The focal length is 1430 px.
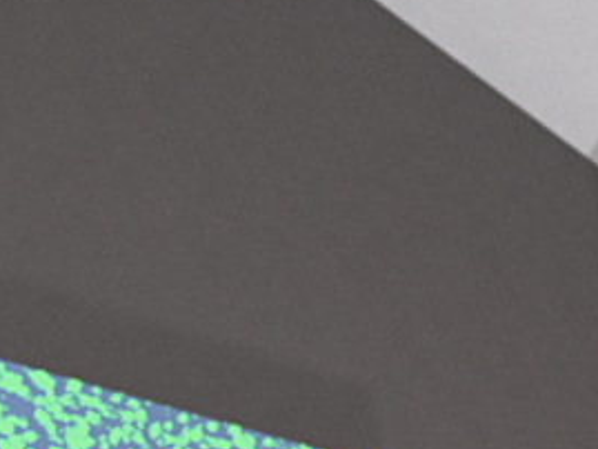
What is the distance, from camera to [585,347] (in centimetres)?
279.6

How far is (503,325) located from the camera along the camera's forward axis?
8.858ft

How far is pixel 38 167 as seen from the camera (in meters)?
2.326

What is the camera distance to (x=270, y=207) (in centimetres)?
258.7
